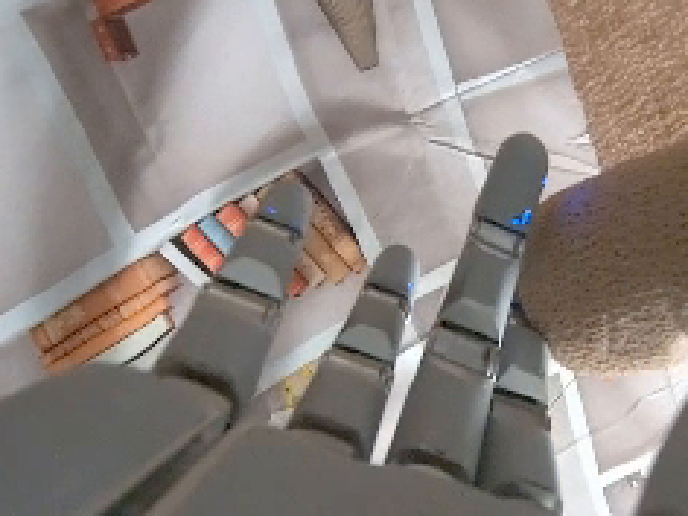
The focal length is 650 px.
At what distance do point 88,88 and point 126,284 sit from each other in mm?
149

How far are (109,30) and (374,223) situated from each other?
0.258 m

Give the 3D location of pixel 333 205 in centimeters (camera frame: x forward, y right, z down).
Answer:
(63.1, -0.4, -4.4)

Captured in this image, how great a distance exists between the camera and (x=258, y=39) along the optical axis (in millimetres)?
629

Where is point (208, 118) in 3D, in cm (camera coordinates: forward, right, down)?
(62.0, -11.0, -11.1)

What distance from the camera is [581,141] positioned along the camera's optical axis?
702 mm

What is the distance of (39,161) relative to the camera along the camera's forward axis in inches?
23.31

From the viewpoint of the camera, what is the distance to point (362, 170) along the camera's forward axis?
64.4 centimetres

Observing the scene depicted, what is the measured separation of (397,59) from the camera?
664mm

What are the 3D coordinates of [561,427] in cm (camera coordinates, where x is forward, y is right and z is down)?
(69.1, 24.7, 17.8)

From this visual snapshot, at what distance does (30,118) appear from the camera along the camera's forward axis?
0.592 meters

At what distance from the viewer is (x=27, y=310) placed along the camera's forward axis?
594mm

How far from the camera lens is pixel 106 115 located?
1.958 ft

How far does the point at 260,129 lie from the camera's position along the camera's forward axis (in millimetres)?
637

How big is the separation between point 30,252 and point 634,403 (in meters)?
0.626
